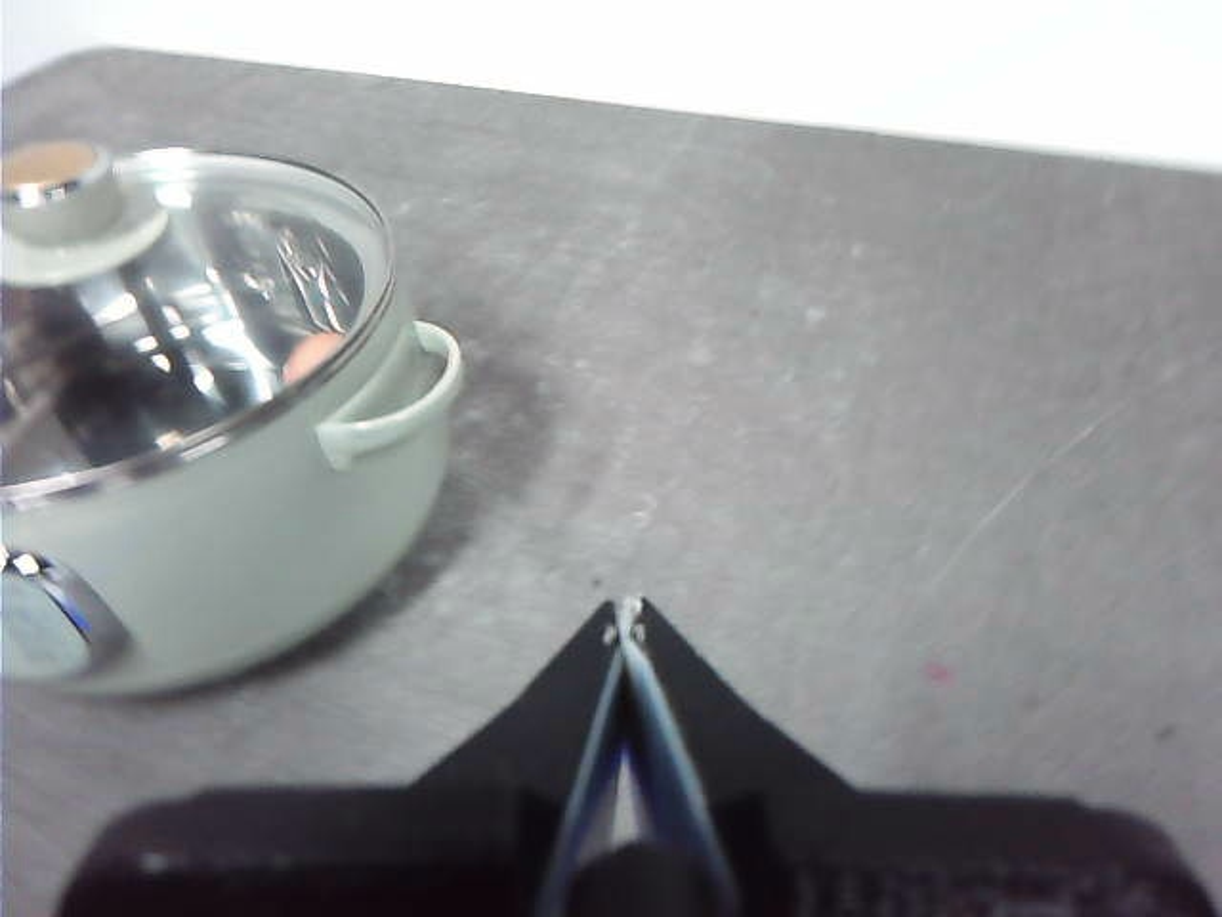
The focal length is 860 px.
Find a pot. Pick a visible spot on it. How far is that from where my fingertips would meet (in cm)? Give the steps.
Where the fingertips would meet: pixel (625, 621), depth ≈ 13.4 cm
Pot: pixel (230, 499), depth ≈ 30.8 cm
Forward = object depth - fingertip depth = 30.8 - 13.4 = 17.4 cm
Right of the fingertips ≈ -14.1 cm
Down from the fingertips ≈ -1.0 cm
Total distance = sqrt(forward^2 + right^2 + down^2) = sqrt(17.4^2 + (-14.1)^2 + (-1.0)^2) = 22.4 cm
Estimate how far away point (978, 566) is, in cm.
41.6
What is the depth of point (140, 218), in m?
0.33
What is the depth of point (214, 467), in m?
0.30
